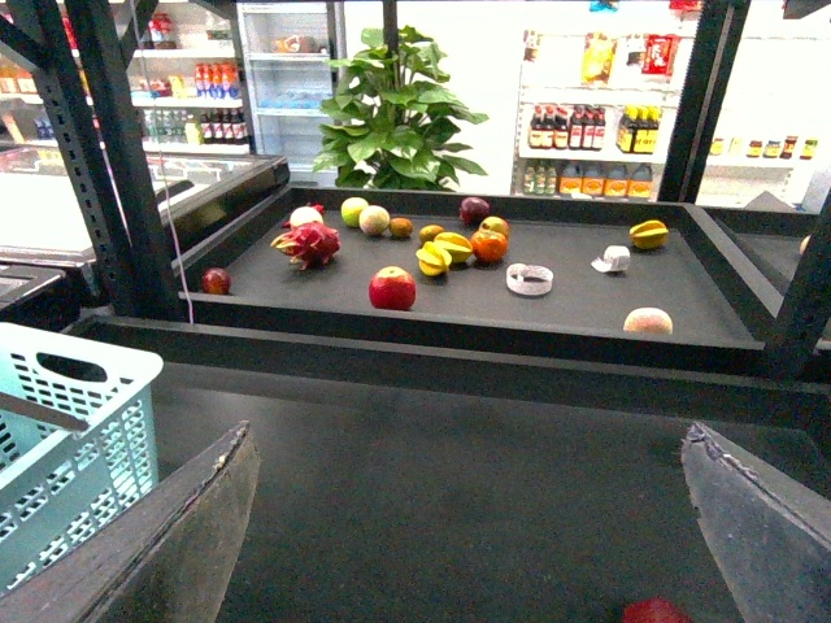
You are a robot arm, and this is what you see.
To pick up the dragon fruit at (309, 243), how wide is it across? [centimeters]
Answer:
10.8 cm
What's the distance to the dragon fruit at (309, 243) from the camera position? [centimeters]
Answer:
117.2 cm
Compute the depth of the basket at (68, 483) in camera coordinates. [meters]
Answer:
0.468 m
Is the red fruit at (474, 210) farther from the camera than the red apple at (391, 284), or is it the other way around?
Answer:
the red fruit
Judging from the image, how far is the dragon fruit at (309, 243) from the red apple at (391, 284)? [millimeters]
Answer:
272 mm
